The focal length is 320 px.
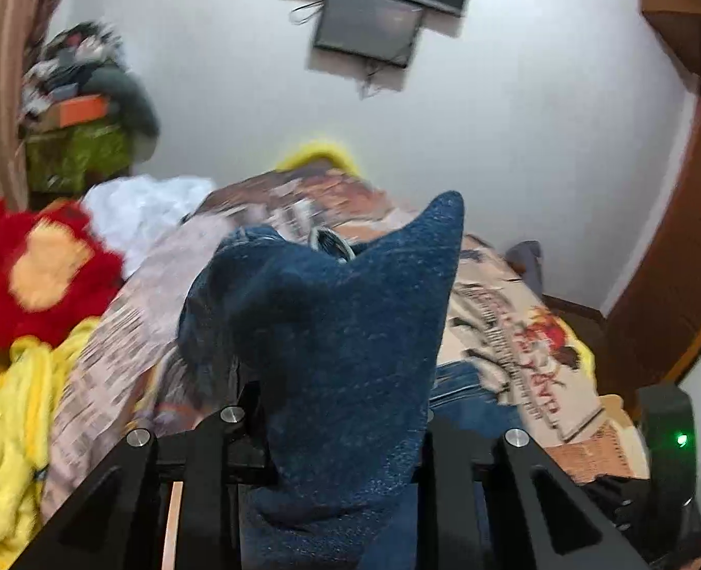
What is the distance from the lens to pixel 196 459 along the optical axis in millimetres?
60

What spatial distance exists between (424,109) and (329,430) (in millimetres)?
1442

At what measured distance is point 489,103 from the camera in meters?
1.171

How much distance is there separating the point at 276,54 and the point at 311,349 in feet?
4.776

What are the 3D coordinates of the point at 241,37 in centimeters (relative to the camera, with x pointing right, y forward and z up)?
(-45.8, 101.6, 108.4)

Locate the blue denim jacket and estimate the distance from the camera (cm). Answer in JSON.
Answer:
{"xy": [343, 355], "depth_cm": 6.6}

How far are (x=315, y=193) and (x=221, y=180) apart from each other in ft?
3.296

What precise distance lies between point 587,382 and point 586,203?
1.511 m

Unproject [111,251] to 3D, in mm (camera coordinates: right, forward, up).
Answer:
(-401, 422, 53)

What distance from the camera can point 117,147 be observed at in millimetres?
1105

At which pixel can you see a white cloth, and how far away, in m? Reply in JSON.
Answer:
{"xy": [147, 210], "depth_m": 0.579}

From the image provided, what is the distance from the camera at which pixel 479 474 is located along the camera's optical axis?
0.066 metres

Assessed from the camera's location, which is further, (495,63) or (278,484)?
(495,63)

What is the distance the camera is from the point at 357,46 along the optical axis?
1001 mm

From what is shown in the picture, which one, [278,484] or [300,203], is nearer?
[278,484]

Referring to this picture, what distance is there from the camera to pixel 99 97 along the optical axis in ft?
2.728

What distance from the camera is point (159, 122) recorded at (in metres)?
1.215

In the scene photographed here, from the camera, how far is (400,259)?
0.218 ft

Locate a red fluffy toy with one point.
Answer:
[43,271]

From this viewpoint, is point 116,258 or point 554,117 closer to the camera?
point 116,258
